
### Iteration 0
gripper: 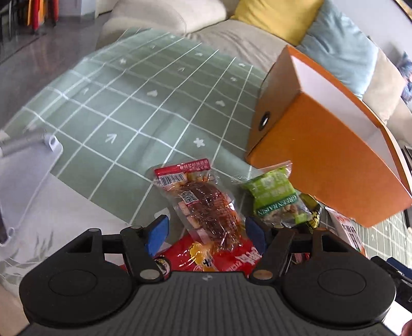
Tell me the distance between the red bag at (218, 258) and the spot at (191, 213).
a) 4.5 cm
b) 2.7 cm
a


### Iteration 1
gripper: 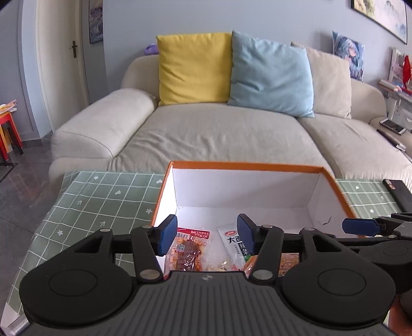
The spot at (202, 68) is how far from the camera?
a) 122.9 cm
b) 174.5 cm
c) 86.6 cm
c


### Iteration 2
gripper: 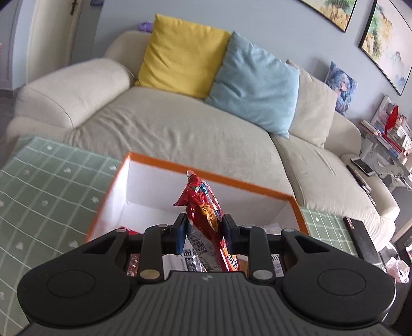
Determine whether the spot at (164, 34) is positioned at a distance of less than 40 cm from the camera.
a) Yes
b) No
b

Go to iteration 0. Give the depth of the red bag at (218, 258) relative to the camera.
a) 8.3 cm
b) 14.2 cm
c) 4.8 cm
b

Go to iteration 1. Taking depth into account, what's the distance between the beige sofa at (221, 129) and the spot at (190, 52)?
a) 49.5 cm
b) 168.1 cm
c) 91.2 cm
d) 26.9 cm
a

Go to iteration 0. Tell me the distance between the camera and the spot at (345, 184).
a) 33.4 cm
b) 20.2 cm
b

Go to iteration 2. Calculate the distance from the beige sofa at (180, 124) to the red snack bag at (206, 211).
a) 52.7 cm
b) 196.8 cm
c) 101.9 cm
a

